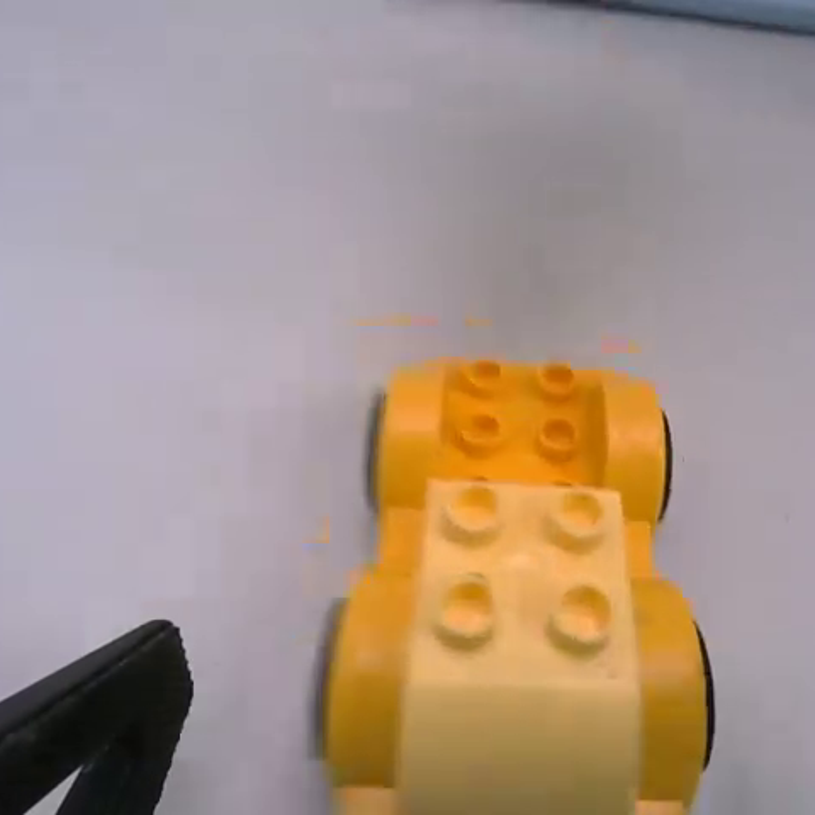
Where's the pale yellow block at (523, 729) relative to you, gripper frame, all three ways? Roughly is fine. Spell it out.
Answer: two millimetres to the right, then six millimetres down, then eight millimetres back
